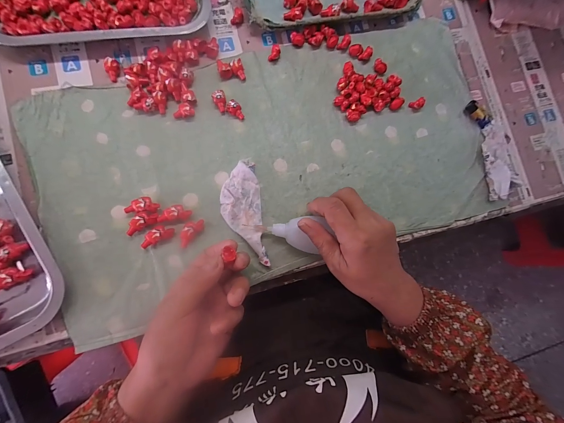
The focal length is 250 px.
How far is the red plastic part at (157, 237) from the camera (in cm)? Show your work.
Edges: (140, 245), (174, 230)
Actual span ≈ 4.3 cm
Span in the image = sqrt((174 - 140)^2 + (245 - 230)^2) = 37 px
Distance = focal length * actual span / span in the image = 250 * 4.3 / 37 = 29.1 cm
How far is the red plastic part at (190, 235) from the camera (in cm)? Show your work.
Edges: (180, 243), (204, 220)
Actual span ≈ 3.9 cm
Span in the image = sqrt((204 - 180)^2 + (243 - 220)^2) = 33 px
Distance = focal length * actual span / span in the image = 250 * 3.9 / 33 = 29.5 cm
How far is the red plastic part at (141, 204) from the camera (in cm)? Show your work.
Edges: (123, 208), (159, 207)
Actual span ≈ 4.3 cm
Span in the image = sqrt((159 - 123)^2 + (208 - 207)^2) = 36 px
Distance = focal length * actual span / span in the image = 250 * 4.3 / 36 = 29.9 cm
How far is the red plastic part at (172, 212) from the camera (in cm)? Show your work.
Edges: (158, 215), (191, 212)
Actual span ≈ 4.0 cm
Span in the image = sqrt((191 - 158)^2 + (215 - 212)^2) = 33 px
Distance = focal length * actual span / span in the image = 250 * 4.0 / 33 = 30.3 cm
